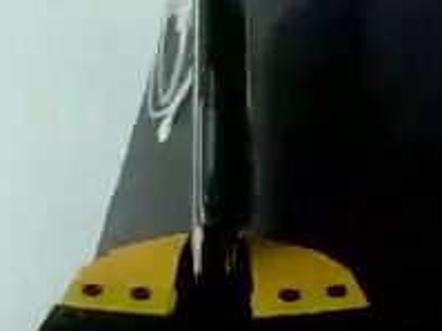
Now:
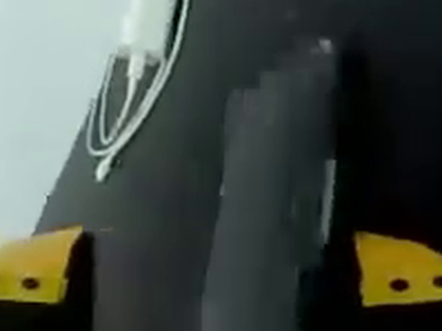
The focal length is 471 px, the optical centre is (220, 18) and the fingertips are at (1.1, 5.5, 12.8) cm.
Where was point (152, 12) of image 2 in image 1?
out of view
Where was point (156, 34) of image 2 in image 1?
out of view
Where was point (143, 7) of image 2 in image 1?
out of view
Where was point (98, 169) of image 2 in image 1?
[161, 131]
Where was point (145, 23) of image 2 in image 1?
out of view
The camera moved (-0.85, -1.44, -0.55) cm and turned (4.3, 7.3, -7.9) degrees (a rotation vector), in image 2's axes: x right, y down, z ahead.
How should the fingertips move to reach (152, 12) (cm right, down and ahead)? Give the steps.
Match in image 1: out of view, so can't triangulate
Estimated depth ≈ 32.1 cm
Right of the camera = (x − centre x) × depth ÷ focal length = (152 − 220) × 32.1 ÷ 471 = -4.6 cm
Down from the camera = (y − centre y) × depth ÷ focal length = (12 − 18) × 32.1 ÷ 471 = -0.4 cm
From the fingertips = (right, down, depth) − fingertips = (-4.6, -0.4, 32.1) − (1.1, 5.5, 12.8) = (-5.7, -5.9, 19.3) cm
Between the fingers? no
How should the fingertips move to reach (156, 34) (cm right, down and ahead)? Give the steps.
Match in image 1: out of view, so can't triangulate
Estimated depth ≈ 31.8 cm
Right of the camera = (x − centre x) × depth ÷ focal length = (156 − 220) × 31.8 ÷ 471 = -4.3 cm
Down from the camera = (y − centre y) × depth ÷ focal length = (34 − 18) × 31.8 ÷ 471 = 1.1 cm
From the fingertips = (right, down, depth) − fingertips = (-4.3, 1.1, 31.8) − (1.1, 5.5, 12.8) = (-5.4, -4.4, 19.0) cm
Between the fingers? no
